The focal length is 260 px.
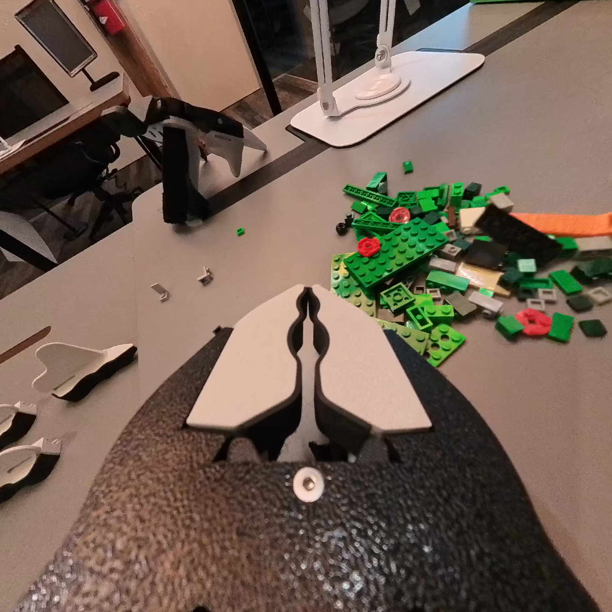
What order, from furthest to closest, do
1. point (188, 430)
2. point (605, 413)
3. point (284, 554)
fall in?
point (605, 413), point (188, 430), point (284, 554)

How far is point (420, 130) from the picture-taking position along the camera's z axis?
28.4 cm

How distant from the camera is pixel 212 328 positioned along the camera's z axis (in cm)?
21.7

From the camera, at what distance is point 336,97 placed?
38.7cm

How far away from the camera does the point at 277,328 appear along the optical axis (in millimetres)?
96

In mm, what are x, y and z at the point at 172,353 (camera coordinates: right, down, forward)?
(-112, 40, 215)

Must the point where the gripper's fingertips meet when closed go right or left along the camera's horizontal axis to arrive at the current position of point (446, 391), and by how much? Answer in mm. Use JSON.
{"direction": "right", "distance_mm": 39}

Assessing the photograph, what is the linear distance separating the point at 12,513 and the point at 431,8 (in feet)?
13.038

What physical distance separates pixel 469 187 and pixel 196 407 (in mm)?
243

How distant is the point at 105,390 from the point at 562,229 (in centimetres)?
39.3

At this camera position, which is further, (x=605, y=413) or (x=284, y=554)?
(x=605, y=413)

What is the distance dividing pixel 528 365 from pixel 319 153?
31.0 centimetres

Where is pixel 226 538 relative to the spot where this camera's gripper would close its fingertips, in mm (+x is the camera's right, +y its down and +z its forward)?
(-14, 48, -101)

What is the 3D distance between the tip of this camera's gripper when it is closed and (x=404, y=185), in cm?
17.0

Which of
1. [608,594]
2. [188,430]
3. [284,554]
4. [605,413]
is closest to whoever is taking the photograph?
[284,554]

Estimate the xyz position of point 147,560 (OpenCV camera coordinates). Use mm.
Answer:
(-25, 40, 41)

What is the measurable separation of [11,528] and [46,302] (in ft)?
1.000

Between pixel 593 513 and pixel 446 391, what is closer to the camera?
pixel 446 391

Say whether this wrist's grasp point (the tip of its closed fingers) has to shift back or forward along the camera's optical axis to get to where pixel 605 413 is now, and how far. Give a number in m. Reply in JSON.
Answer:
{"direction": "back", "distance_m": 0.028}

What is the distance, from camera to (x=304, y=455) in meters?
0.144

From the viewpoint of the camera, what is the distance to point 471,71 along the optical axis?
0.318m

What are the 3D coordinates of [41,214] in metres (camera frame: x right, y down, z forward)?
(-2.970, -1.021, 2.881)

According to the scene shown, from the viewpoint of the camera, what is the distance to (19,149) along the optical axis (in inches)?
42.14

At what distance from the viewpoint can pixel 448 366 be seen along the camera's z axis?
146mm

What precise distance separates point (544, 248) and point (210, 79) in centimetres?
387.6

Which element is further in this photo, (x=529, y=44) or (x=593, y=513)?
(x=529, y=44)

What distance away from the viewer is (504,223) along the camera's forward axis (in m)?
0.163
